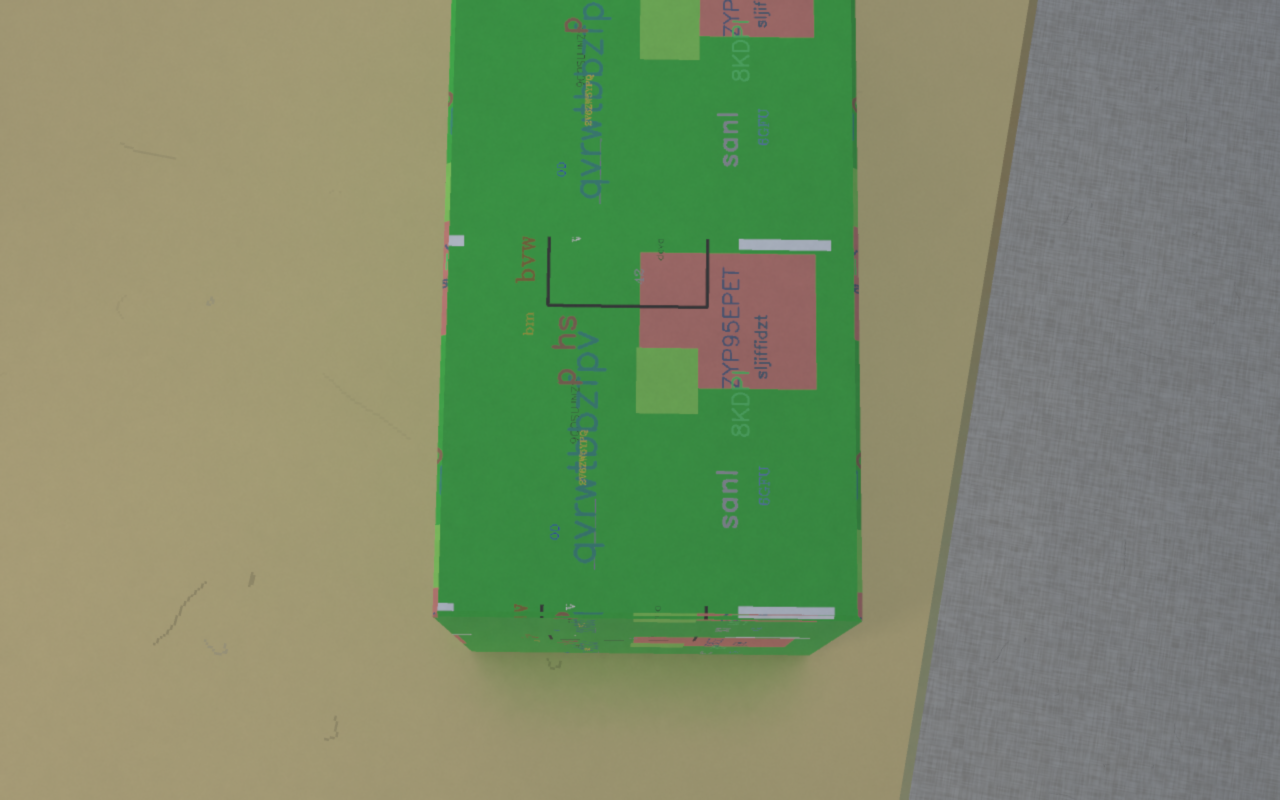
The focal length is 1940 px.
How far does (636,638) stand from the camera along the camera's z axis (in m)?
0.319

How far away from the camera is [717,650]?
13.65 inches

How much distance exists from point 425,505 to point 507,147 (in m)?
0.093

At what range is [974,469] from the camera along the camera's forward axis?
1.189 m

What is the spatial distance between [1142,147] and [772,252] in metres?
0.996

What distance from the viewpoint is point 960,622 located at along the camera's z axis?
1171 mm

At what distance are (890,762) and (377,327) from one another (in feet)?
0.412

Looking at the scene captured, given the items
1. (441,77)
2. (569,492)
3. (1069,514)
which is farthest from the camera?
(1069,514)

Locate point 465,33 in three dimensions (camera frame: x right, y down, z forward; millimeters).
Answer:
(-27, -56, 296)

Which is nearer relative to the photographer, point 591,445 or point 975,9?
point 591,445

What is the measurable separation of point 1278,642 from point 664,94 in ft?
3.198

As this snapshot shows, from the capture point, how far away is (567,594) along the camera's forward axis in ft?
0.919

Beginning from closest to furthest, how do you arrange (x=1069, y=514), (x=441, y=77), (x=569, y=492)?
1. (x=569, y=492)
2. (x=441, y=77)
3. (x=1069, y=514)

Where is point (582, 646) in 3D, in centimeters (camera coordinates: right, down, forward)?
(-1.0, 4.3, 34.0)

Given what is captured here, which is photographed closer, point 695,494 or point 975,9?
point 695,494

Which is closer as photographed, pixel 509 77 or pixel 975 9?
pixel 509 77

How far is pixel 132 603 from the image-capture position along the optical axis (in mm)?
359

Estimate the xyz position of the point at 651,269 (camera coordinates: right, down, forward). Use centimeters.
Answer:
(0.2, -1.9, 29.0)

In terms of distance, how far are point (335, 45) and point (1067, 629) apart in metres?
0.877

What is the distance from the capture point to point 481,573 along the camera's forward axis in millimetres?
281

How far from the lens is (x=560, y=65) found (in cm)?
29.6

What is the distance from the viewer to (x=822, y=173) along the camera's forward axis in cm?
29.3

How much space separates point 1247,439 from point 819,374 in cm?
97.3
